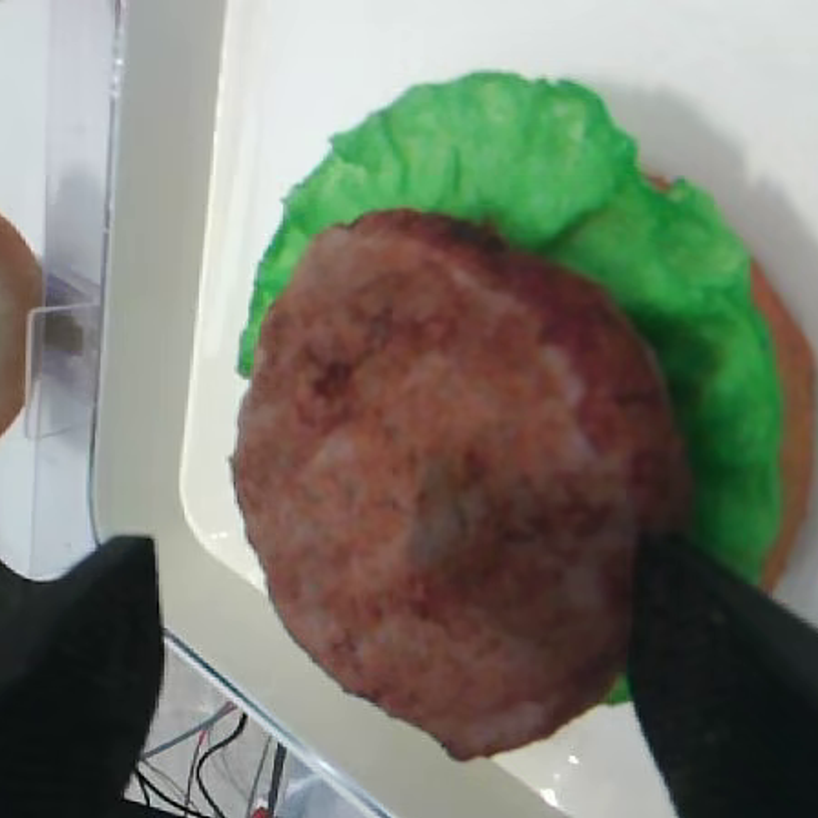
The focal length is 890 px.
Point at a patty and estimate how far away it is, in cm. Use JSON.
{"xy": [459, 455], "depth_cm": 14.0}
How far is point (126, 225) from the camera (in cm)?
23.4
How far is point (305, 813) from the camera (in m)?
0.567
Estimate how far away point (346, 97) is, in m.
0.205
